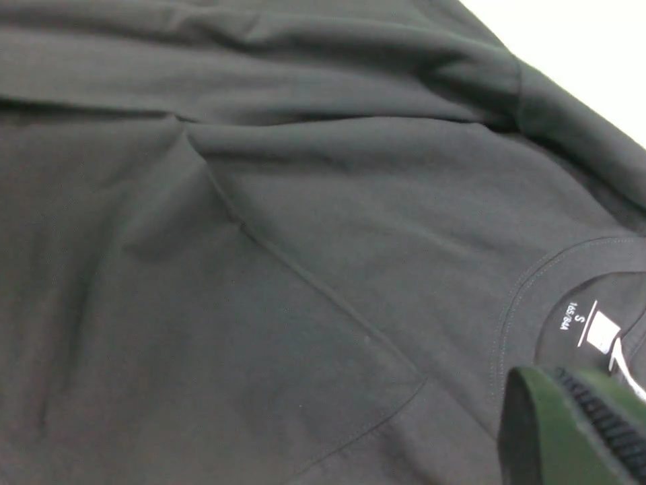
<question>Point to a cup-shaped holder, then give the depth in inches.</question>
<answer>Not in this picture</answer>
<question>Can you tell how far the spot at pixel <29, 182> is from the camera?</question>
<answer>~12.5 inches</answer>
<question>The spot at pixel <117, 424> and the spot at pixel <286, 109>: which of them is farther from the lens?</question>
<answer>The spot at pixel <286, 109></answer>
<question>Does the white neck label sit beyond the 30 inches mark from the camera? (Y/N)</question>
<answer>N</answer>
